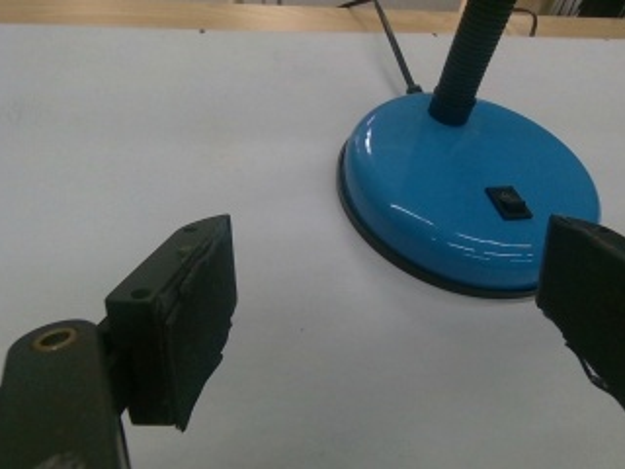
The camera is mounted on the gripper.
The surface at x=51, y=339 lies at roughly 6.7cm from the camera.
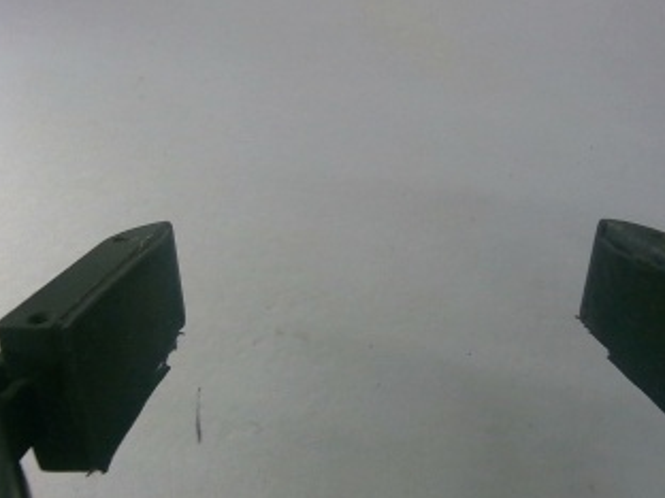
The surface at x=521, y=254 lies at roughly 15.2cm from the camera.
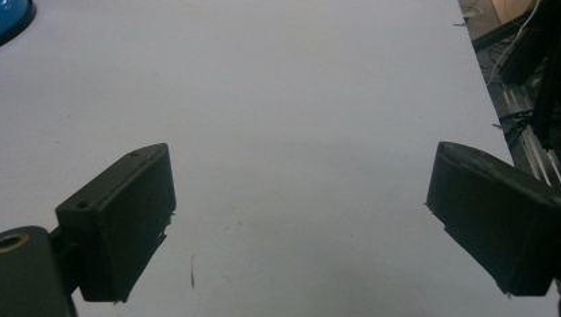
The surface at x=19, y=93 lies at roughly 21.5cm from the camera.
